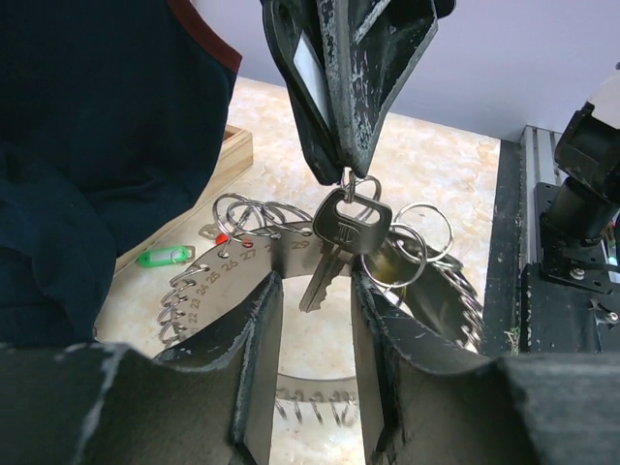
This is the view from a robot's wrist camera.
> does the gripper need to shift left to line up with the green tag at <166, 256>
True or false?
true
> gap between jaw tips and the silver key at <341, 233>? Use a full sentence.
The separation between the fingertips and the silver key at <341, 233> measures 3.1 centimetres.
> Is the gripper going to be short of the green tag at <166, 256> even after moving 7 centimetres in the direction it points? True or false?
true
